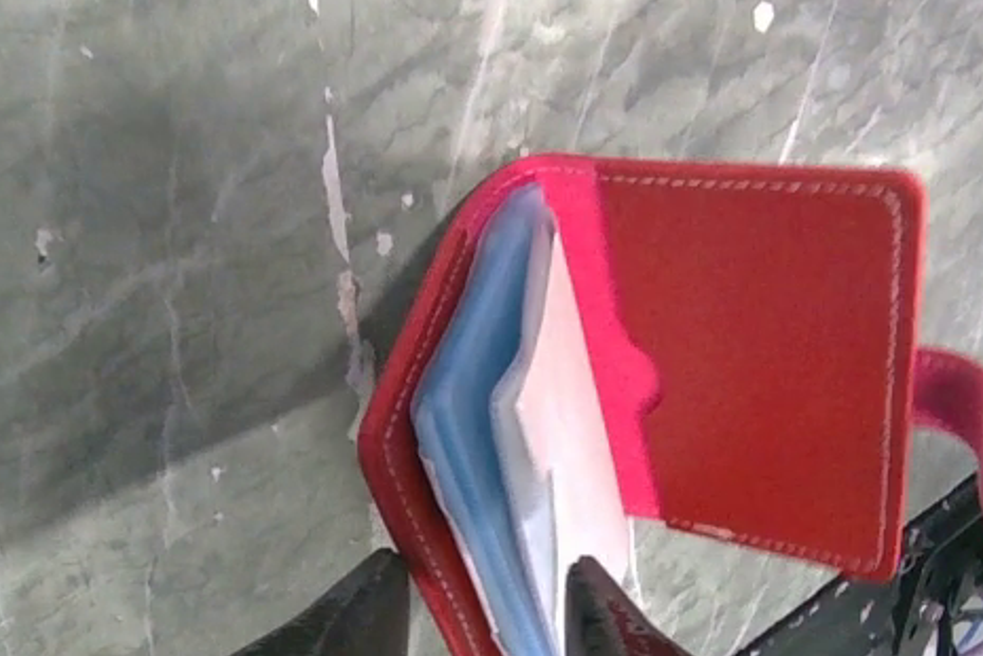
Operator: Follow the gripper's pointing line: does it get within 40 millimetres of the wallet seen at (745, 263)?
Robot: No.
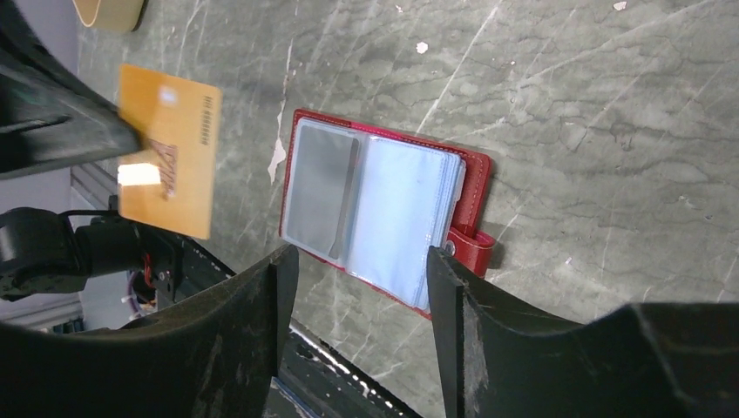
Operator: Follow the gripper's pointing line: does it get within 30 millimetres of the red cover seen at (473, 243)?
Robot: No.
